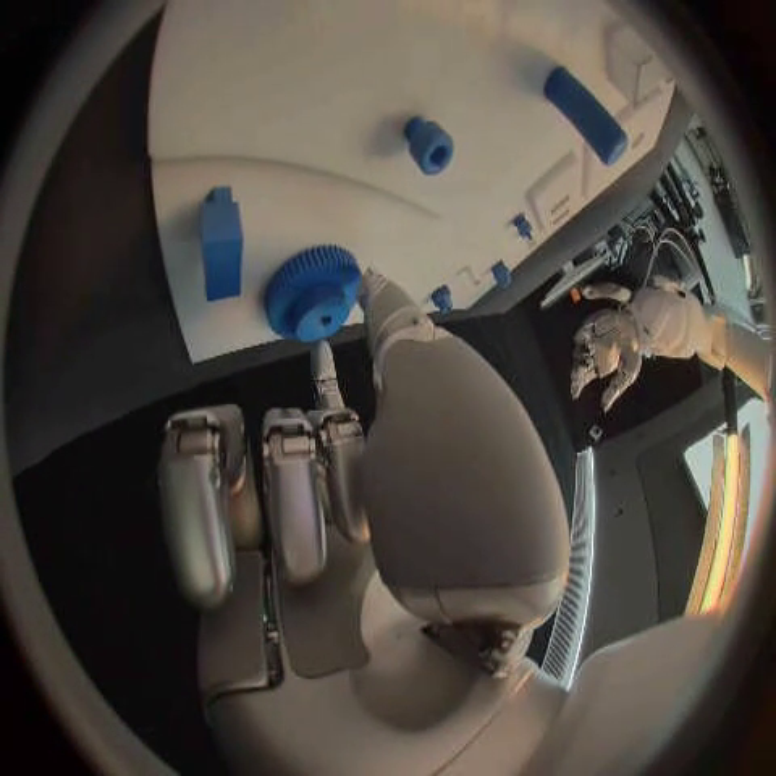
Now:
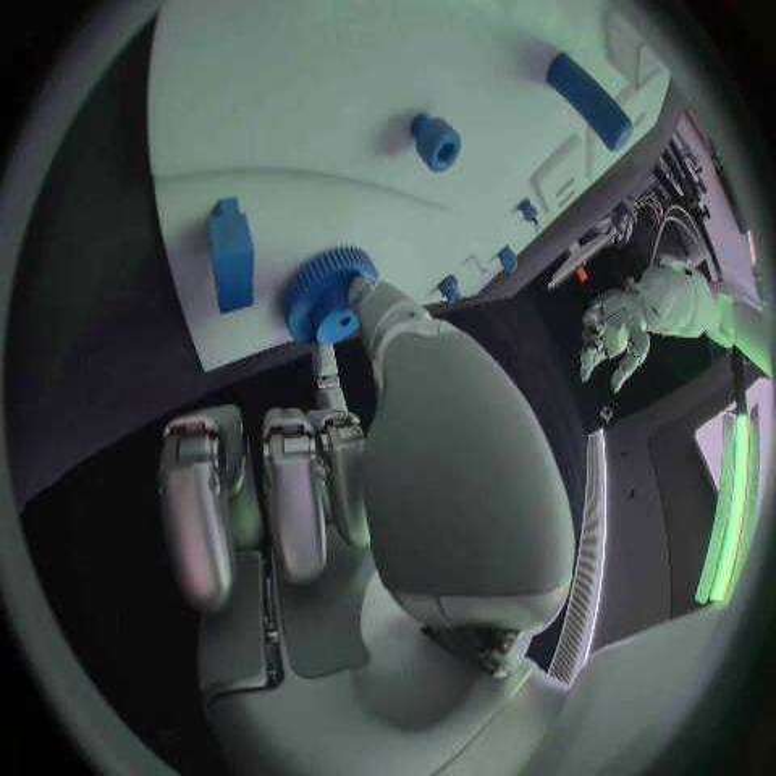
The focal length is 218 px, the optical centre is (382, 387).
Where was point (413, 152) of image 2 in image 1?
[405, 154]
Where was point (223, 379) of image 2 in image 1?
[212, 370]
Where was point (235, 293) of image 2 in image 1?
[222, 282]
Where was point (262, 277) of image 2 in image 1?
[249, 268]
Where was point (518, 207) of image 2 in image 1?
[512, 222]
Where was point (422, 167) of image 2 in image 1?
[415, 169]
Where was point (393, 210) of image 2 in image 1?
[385, 213]
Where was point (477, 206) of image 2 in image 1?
[471, 216]
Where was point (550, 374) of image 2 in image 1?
[540, 391]
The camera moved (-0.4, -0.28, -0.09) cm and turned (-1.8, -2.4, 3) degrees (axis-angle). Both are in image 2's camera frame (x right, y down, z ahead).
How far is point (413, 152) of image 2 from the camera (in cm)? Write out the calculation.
In image 1: (405, 154)
Lens distortion: too large to triangulate
Depth ≈ 6.8 cm
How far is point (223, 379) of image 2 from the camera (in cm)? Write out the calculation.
In image 1: (212, 370)
Lens distortion: too large to triangulate
Depth ≈ 14.9 cm
